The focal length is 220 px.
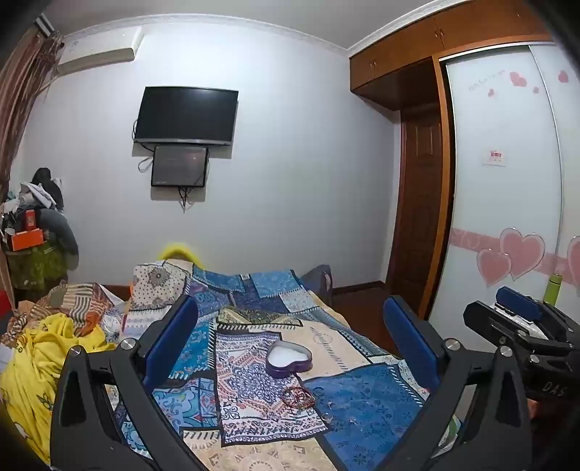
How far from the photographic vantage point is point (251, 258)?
5.753 feet

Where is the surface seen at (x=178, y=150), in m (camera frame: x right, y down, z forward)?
(-0.773, -0.574, 1.323)

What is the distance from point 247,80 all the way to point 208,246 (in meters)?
1.35

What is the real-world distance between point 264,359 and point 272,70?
1974mm

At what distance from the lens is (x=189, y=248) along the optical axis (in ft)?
5.08

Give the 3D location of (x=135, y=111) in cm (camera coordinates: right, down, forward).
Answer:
(-115.2, -90.9, 117.0)

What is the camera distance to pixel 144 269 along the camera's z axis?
2.381 feet

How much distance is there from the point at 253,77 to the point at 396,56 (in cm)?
118.9

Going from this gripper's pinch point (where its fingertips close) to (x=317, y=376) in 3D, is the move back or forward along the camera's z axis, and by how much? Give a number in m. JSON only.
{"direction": "forward", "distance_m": 0.263}

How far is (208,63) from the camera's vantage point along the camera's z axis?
129.9cm

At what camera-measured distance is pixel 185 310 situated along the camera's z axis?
97 mm

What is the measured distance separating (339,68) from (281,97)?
0.78 meters

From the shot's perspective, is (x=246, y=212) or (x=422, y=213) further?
(x=422, y=213)

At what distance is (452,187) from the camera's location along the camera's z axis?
104.1 centimetres

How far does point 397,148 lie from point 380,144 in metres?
0.23

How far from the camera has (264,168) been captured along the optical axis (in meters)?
1.66

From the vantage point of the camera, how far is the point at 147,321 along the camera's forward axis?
57.2 centimetres

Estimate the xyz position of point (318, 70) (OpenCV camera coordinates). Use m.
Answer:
(0.258, -1.521, 1.660)

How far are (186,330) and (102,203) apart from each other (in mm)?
1763

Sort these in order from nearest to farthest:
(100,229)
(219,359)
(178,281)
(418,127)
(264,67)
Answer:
(219,359), (178,281), (100,229), (264,67), (418,127)

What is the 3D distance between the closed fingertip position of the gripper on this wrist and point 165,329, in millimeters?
75

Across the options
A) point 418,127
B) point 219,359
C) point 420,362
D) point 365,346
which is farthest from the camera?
point 418,127

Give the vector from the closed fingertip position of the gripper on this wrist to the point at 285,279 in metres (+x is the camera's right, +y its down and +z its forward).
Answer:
(-0.023, 0.183, 0.905)

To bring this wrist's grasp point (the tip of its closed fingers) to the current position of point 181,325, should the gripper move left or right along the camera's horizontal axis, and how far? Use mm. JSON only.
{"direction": "left", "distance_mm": 52}

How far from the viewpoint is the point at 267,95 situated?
5.076ft

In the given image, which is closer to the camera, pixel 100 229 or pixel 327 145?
pixel 100 229
